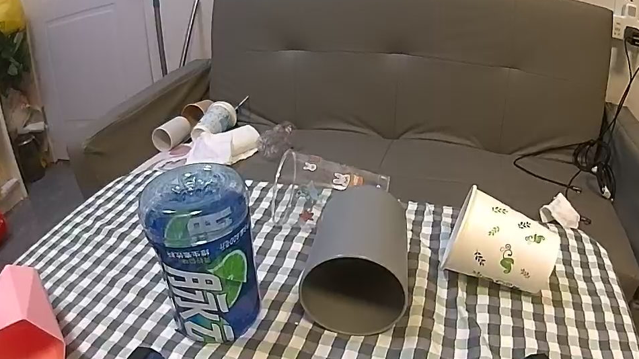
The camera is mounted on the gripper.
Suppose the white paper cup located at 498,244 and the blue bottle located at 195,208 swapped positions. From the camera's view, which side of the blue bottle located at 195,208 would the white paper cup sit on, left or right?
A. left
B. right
A
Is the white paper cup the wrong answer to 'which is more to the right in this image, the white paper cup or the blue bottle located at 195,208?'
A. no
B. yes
A
